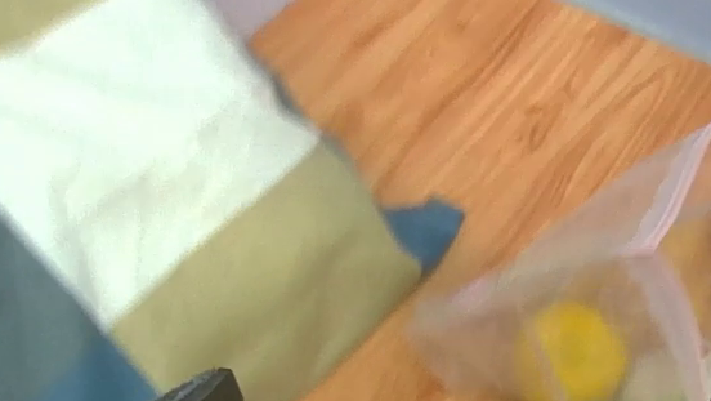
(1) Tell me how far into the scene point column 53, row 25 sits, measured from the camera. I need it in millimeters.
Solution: I'd say 477 mm.
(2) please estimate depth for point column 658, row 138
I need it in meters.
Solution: Depth: 0.690 m.
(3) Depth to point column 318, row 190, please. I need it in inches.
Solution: Around 20.8 in.
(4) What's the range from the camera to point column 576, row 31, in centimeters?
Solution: I'd say 77.9 cm.
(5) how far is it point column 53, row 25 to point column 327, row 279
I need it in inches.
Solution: About 8.1 in apart.
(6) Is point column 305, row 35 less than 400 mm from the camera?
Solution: Nope.
